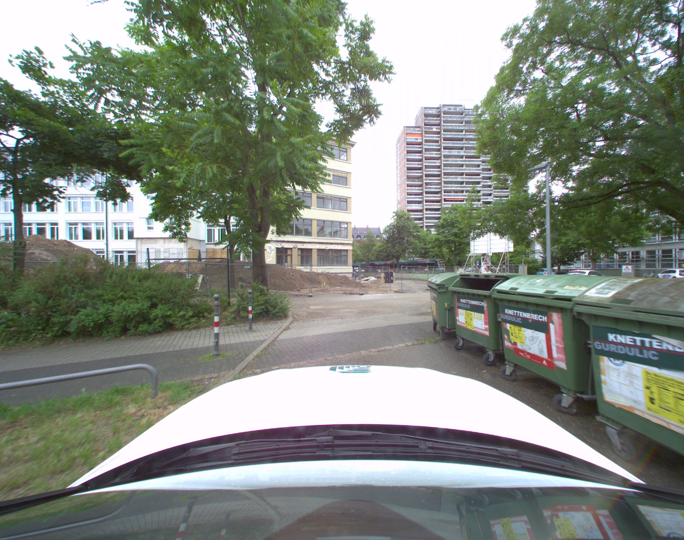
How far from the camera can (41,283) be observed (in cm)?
589

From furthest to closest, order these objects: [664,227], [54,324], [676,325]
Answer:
[664,227], [54,324], [676,325]

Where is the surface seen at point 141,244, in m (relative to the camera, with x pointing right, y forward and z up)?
(-28.08, 35.08, 3.25)

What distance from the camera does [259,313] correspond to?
7786 mm

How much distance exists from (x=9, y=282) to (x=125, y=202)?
9.55 feet

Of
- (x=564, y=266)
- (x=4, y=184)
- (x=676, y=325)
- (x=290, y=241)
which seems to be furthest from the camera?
(x=564, y=266)

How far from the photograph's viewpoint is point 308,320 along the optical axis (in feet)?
26.3

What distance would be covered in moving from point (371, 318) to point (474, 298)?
4.41 metres

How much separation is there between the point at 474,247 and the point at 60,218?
193 ft

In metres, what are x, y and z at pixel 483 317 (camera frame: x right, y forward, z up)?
(2.26, 4.22, -0.80)

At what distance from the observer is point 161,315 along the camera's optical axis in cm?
624

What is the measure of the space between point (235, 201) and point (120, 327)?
395 centimetres

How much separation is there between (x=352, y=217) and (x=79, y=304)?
35.7m

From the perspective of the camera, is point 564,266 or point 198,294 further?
point 564,266

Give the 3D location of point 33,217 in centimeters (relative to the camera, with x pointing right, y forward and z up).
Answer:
(-4664, 3808, 746)

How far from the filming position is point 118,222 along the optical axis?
38.4 meters

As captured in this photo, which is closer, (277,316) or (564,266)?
(277,316)

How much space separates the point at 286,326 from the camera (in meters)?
7.04

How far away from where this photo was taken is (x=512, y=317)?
11.1ft

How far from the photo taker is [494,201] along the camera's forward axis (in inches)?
433

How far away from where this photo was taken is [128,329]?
20.9ft

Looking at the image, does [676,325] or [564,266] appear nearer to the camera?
[676,325]

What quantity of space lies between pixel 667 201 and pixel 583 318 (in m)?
14.4
